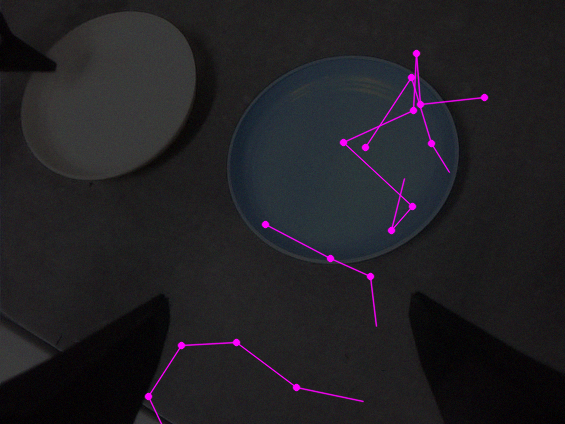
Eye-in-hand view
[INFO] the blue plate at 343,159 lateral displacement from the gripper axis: right 5.0 cm
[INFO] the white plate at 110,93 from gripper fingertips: 41.6 cm
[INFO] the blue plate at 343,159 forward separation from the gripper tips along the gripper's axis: 25.8 cm
